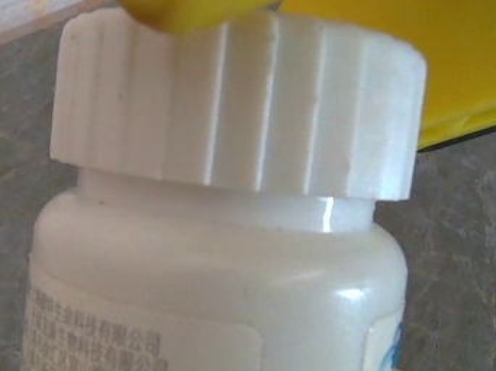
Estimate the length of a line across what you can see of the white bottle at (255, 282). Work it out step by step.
Physical size ~ 4.3 cm
Edge pixels: (30, 261), (403, 296)
Size in pixels = sqrt((403 - 30)**2 + (296 - 261)**2) = 375 px
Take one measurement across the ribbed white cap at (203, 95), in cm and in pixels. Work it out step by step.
Physical size ~ 4.3 cm
Edge pixels: (56, 80), (419, 119)
Size in pixels = sqrt((419 - 56)**2 + (119 - 80)**2) = 365 px
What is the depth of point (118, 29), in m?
0.061
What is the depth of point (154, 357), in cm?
5.7
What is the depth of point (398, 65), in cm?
6.0
